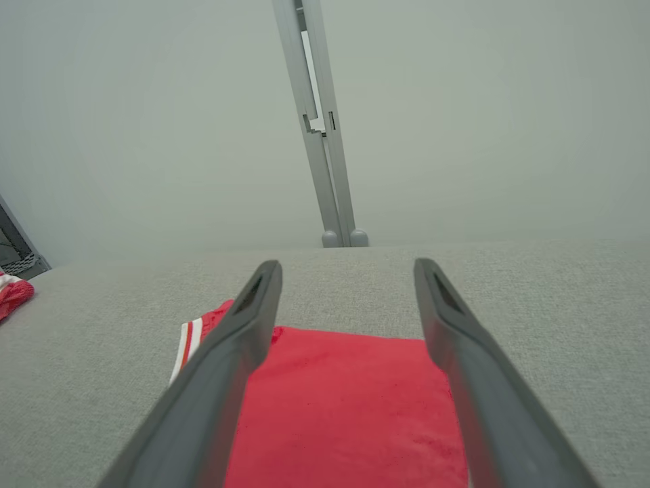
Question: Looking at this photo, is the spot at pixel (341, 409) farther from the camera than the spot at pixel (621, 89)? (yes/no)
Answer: No

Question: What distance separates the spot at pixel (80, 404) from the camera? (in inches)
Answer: 11.4 inches

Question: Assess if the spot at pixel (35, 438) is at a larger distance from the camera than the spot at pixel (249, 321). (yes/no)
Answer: Yes

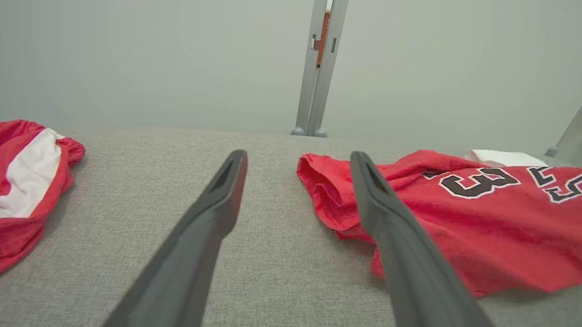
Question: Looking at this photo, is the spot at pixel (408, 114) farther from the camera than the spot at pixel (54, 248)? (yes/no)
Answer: Yes

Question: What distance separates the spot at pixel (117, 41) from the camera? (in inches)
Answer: 22.8 inches

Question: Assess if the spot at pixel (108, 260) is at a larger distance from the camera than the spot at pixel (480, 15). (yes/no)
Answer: No

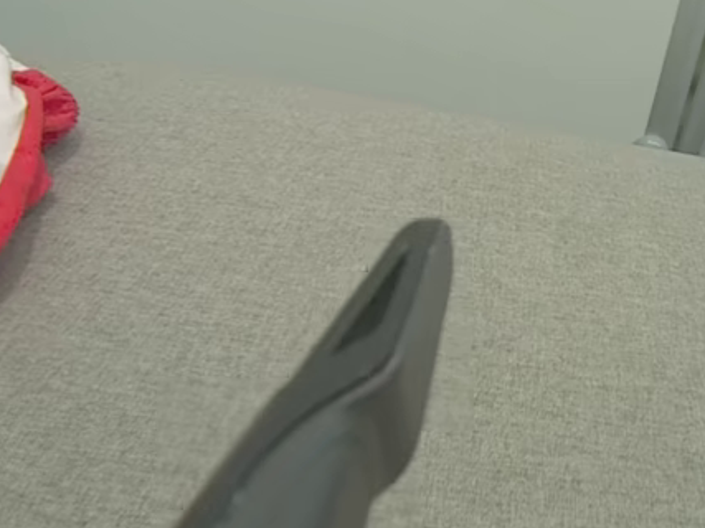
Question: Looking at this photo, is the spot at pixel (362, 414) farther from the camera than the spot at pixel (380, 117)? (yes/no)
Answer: No

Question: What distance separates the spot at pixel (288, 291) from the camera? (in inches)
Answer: 12.2 inches

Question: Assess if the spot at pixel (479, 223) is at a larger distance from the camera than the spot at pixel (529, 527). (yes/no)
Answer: Yes

